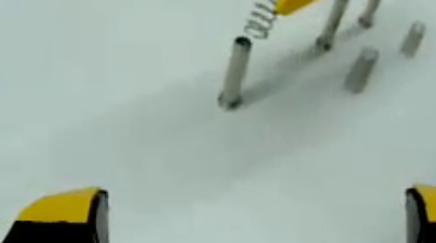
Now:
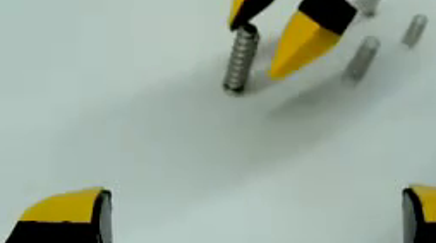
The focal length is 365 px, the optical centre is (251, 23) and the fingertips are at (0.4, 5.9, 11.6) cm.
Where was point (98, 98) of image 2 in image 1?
[93, 111]
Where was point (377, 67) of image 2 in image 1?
[376, 76]
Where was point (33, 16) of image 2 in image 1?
[27, 33]
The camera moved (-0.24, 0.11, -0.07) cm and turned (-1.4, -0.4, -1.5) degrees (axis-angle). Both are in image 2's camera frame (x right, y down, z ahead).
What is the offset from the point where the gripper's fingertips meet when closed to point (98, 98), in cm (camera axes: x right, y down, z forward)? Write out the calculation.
Same point in image 1: (93, 111)
Lens distortion: too large to triangulate
Depth by eye ≈ 22.9 cm
Right of the camera ≈ -10.4 cm
Down from the camera ≈ 5.1 cm
From the fingertips = (right, down, depth) - fingertips = (-10.4, 5.1, 22.9) - (0.4, 5.9, 11.6) = (-10.8, -0.8, 11.3) cm
Would closing now pinch that exact spot? no
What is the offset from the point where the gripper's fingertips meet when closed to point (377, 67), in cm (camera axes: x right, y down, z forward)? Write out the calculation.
Same point in image 1: (376, 76)
Lens distortion: small
With the camera's turn undone = (376, 76) rotated by (1.4, 0.4, 1.5) degrees = (377, 70)
Disparity in y = 70 - 67 = 3 px, too small to triangulate
Depth by eye ≈ 31.5 cm
Right of the camera ≈ 11.4 cm
Down from the camera ≈ 4.0 cm
From the fingertips = (right, down, depth) - fingertips = (11.4, 4.0, 31.5) - (0.4, 5.9, 11.6) = (11.0, -1.9, 19.9) cm
Would closing now pinch that exact spot? no
